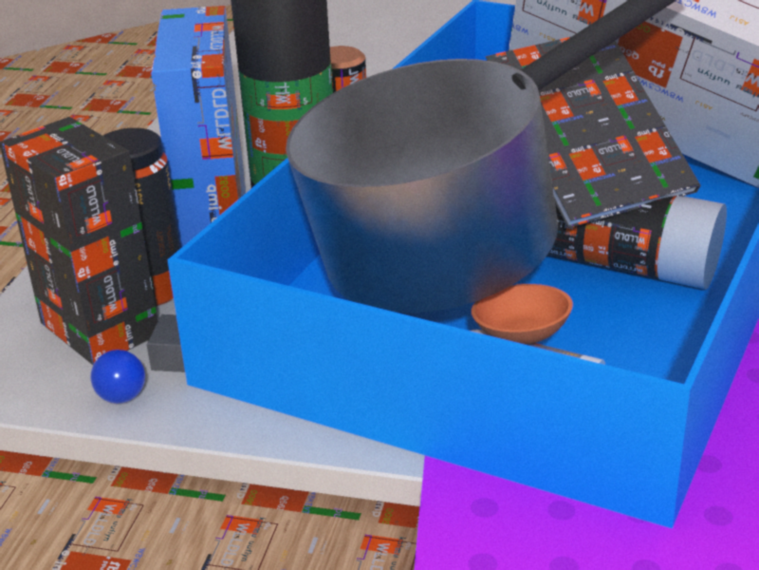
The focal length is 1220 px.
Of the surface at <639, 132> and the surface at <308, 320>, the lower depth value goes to the surface at <308, 320>.
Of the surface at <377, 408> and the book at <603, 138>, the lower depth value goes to the surface at <377, 408>.
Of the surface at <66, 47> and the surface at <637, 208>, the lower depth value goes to the surface at <637, 208>.
